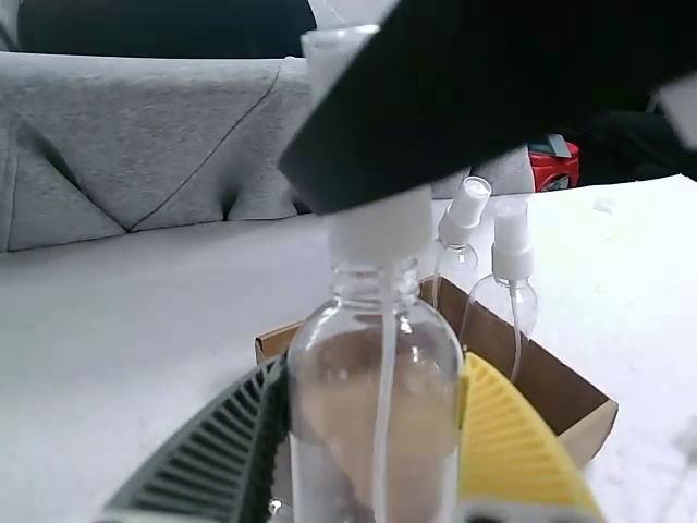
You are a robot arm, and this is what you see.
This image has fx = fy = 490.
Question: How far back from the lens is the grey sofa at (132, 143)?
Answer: ~35.5 centimeters.

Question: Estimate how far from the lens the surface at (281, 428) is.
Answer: ~11.5 centimeters.

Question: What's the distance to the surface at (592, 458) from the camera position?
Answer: ~30.2 centimeters.

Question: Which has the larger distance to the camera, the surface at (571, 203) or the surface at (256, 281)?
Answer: The surface at (571, 203).

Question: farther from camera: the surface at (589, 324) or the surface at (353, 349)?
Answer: The surface at (589, 324).

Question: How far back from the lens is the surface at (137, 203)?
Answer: ~42.1 centimeters.

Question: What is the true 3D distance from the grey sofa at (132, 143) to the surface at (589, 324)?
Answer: ~38.6 centimeters.

